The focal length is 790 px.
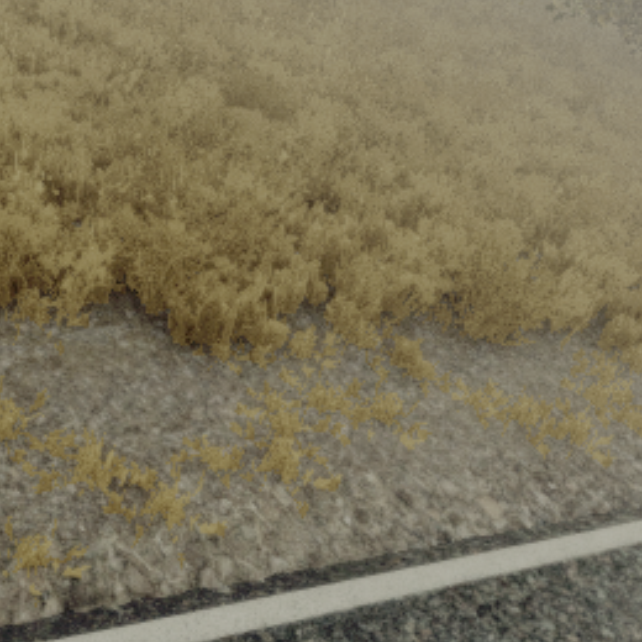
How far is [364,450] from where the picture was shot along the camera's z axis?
5.23 m

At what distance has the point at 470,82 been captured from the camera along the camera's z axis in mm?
12470

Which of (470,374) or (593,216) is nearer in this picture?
(470,374)

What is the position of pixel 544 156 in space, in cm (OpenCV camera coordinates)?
(295, -213, 1135)

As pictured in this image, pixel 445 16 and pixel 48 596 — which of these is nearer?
pixel 48 596

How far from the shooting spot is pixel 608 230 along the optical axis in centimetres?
956

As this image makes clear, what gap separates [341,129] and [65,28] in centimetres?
316

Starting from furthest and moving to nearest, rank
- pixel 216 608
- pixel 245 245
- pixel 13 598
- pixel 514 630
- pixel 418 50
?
pixel 418 50, pixel 245 245, pixel 514 630, pixel 216 608, pixel 13 598

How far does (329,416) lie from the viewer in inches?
211

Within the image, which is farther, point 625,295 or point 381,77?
point 381,77

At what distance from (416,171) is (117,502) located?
6102 millimetres

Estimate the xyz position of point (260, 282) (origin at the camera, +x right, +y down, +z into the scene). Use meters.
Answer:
(-0.46, -0.25, 5.80)

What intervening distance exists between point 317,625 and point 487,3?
17610 millimetres

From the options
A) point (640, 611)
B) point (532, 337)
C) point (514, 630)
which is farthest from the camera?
point (532, 337)

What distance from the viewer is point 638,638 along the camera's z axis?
178 inches

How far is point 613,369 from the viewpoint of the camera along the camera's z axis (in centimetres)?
727

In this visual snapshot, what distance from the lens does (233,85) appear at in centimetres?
894

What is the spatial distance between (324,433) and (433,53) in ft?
31.9

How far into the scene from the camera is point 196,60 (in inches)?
367

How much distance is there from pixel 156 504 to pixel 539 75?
45.5 ft

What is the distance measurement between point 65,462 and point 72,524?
0.42 meters

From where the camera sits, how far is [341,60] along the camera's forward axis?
11.4 meters

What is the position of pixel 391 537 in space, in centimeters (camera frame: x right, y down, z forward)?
(41, 130, 462)
